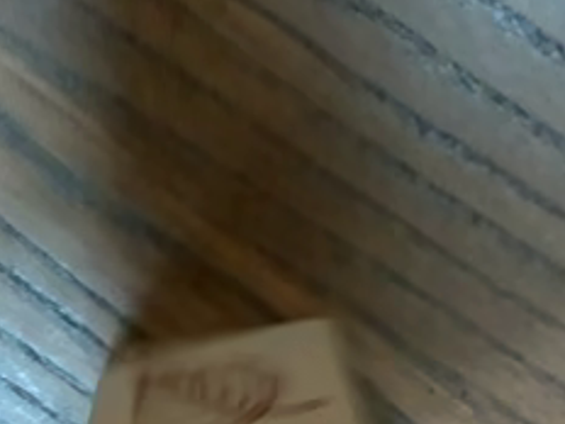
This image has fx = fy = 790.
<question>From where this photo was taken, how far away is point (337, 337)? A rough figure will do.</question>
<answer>The camera is 10 cm from point (337, 337).</answer>
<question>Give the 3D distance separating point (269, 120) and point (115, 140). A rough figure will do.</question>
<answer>About 2 cm.</answer>
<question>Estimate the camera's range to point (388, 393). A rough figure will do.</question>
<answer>That's 11 cm.</answer>
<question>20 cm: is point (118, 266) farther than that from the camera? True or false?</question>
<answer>false</answer>
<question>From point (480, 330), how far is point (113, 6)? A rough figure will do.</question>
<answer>Roughly 6 cm in a straight line.</answer>
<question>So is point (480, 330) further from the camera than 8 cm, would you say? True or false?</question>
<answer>true</answer>
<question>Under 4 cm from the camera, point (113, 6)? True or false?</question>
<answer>false</answer>
